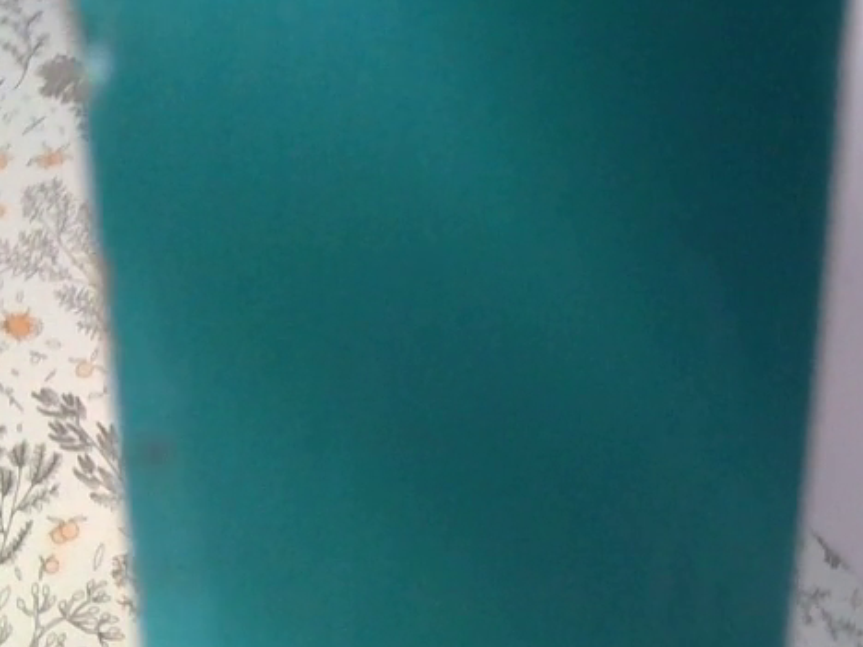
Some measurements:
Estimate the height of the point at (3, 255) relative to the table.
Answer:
It's 0.0 cm up.
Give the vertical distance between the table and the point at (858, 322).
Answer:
Its height is 14.4 cm.
